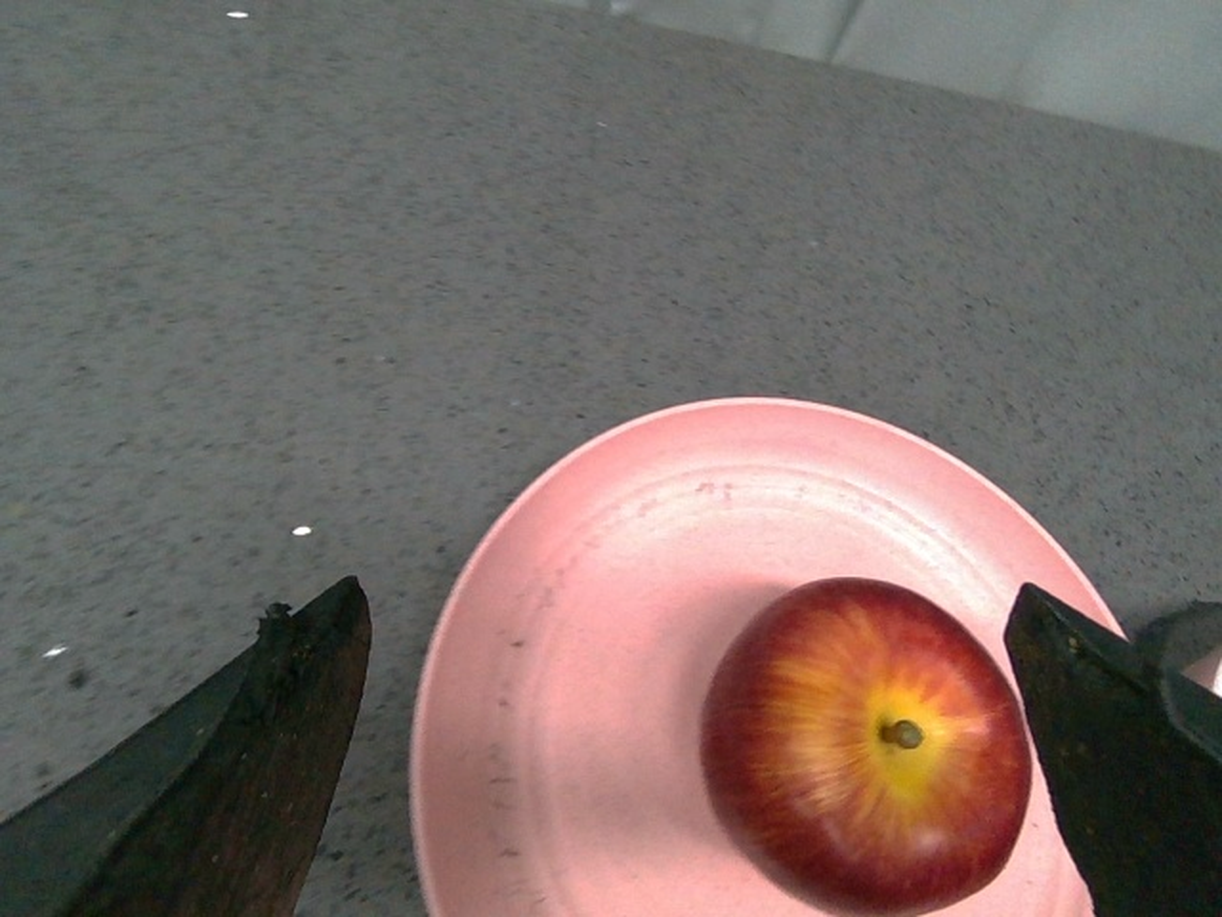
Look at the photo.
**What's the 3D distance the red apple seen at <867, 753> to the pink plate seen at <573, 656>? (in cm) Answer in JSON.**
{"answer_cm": 9.4}

